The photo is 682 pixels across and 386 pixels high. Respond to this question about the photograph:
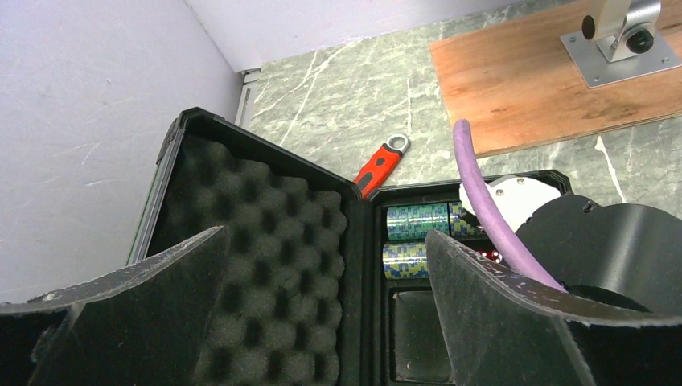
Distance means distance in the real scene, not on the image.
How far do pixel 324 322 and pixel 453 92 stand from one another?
14.16 inches

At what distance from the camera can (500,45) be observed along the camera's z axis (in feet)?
1.662

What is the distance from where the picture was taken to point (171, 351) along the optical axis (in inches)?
3.98

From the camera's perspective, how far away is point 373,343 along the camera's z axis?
1.148 ft

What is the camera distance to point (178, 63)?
1.818ft

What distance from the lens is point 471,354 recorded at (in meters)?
0.098

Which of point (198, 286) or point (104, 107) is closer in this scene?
point (198, 286)

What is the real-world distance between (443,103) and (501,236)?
1.351 feet

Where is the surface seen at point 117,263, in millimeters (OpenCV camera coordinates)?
(-269, 83, 417)

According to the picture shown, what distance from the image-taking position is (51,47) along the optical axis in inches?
14.42

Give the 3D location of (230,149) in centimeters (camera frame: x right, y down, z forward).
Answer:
(-10.4, -4.4, 32.8)

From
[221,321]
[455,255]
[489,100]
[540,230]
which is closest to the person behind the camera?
[455,255]

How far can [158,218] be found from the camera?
25.9 centimetres

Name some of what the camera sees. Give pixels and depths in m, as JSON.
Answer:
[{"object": "foam lid", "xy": [266, 266], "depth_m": 0.321}]

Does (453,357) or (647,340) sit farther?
(453,357)

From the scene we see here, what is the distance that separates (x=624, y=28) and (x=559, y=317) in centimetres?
49.0

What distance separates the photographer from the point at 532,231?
0.525ft

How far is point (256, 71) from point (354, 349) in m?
0.571
